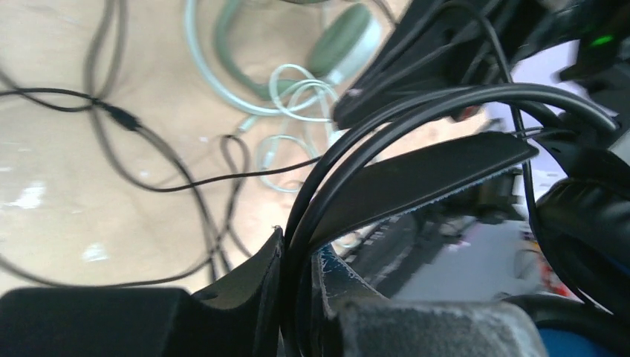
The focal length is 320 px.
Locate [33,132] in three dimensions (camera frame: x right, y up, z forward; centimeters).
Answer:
(-24.4, 4.2, 26.9)

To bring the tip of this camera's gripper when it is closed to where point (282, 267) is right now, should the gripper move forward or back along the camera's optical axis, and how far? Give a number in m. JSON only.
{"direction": "back", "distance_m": 0.036}

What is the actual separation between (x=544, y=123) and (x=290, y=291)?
121 millimetres

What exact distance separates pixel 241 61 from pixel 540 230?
34.8 centimetres

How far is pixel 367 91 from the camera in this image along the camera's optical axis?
0.643ft

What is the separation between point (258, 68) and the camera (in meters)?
0.40

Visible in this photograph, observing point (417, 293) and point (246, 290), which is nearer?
point (246, 290)

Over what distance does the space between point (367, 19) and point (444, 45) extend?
0.746 ft

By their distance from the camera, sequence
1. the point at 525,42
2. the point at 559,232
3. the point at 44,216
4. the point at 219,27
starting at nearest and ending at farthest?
the point at 559,232 → the point at 525,42 → the point at 44,216 → the point at 219,27

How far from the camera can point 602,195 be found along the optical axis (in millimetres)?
134

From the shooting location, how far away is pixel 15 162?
0.26 meters

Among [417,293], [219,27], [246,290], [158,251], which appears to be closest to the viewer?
[246,290]

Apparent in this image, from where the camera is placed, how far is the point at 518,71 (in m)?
0.68

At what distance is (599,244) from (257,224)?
326mm

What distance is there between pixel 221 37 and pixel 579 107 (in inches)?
14.10

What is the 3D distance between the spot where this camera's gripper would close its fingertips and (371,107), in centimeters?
9.8

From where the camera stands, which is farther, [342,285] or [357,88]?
[357,88]

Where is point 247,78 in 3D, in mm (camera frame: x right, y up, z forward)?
(-87, 123, 380)

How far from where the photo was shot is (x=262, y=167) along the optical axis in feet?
1.31

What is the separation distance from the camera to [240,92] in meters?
0.38

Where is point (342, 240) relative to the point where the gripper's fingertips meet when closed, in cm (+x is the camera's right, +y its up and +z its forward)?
(4.0, -6.2, 32.4)

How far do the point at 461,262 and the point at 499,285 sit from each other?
184mm

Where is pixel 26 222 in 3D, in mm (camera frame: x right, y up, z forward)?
(-247, -35, 266)

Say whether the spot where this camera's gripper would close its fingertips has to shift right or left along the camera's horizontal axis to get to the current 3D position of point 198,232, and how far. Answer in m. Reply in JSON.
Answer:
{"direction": "left", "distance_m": 0.126}

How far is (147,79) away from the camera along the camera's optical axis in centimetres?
32.2

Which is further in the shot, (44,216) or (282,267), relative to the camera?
(44,216)

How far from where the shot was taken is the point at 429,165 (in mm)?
121
